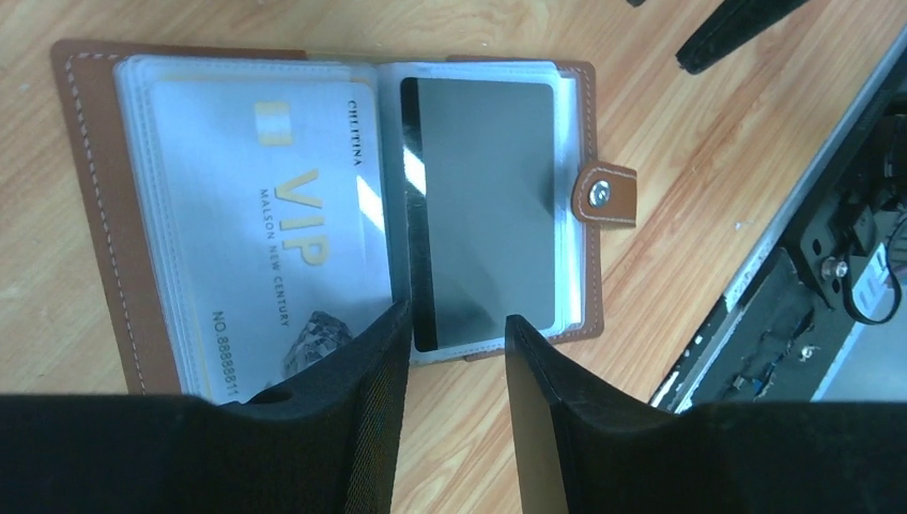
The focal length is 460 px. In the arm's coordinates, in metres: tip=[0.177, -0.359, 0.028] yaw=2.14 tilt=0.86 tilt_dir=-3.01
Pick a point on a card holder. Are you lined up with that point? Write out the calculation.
Card holder: at (83, 59)
Going straight down, the gripper lands at: (452, 315)
Gap right in the picture ≈ -0.097 m
Gap up in the picture ≈ 0.071 m
Picture right, in the arm's axes = (cos(yaw), sin(yaw)) = (cos(2.14), sin(2.14)) = (-0.539, 0.842)
Picture up, in the arm's axes = (-sin(yaw), cos(yaw)) = (-0.842, -0.539)
Move = gap right · picture right + gap up · picture up = -0.097 · (-0.539, 0.842) + 0.071 · (-0.842, -0.539) = (-0.007, -0.120) m
Target = tip + move = (0.177, -0.359) + (-0.007, -0.120) = (0.170, -0.479) m
Length of the move = √((-0.007)² + (-0.120)²) = 0.120 m
Lined up (within 0.02 m)? 0.120 ≥ 0.02, so no
